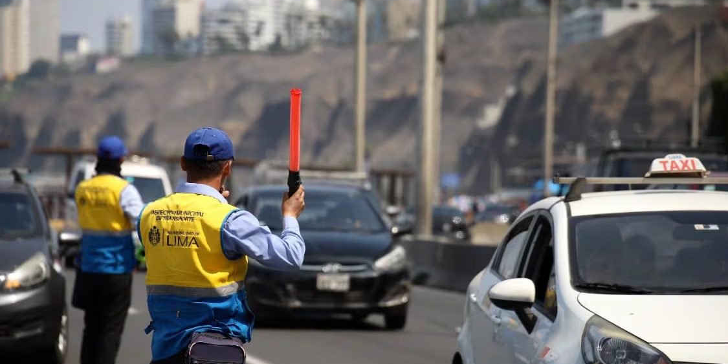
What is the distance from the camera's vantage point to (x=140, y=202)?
31.9 ft

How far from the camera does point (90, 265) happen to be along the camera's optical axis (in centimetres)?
935

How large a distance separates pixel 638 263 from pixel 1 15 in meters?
13.9

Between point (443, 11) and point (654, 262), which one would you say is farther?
point (443, 11)

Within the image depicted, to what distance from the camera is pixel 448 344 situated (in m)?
13.8

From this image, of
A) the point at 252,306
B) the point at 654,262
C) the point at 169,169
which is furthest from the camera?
the point at 169,169

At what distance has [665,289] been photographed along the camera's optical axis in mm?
6104

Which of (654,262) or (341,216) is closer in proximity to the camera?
(654,262)

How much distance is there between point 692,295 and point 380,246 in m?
9.30

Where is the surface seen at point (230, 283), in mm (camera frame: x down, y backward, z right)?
(382, -5212, -501)

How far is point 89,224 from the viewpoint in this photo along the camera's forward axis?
31.0ft

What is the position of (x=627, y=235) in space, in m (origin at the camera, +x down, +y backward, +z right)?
(0.25, -6.58, 1.25)

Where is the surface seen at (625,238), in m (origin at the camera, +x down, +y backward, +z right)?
(0.27, -6.55, 1.23)

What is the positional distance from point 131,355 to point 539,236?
6444 mm

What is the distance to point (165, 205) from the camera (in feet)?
17.4

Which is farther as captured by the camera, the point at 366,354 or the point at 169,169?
the point at 169,169

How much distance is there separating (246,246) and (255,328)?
10.1 meters

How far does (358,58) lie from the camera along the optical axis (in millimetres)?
38401

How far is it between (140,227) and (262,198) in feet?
35.6

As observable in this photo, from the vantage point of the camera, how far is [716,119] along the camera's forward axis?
200 feet

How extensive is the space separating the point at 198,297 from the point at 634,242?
2325 millimetres

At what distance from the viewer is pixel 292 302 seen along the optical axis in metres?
14.6

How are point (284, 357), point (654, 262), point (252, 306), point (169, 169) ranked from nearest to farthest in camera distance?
1. point (654, 262)
2. point (284, 357)
3. point (252, 306)
4. point (169, 169)
